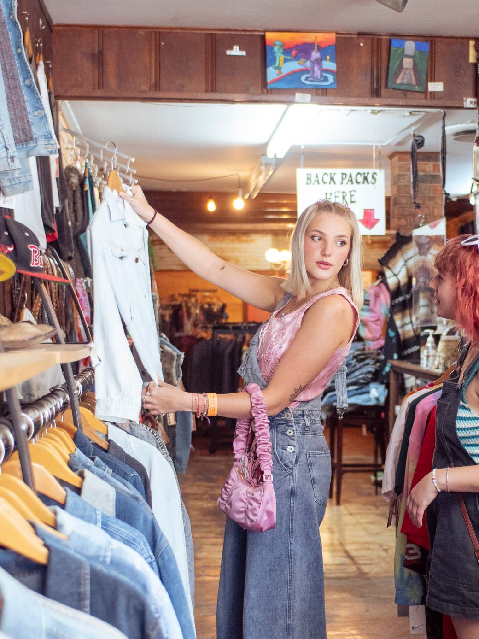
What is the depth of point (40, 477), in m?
1.587
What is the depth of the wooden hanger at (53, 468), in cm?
175.6
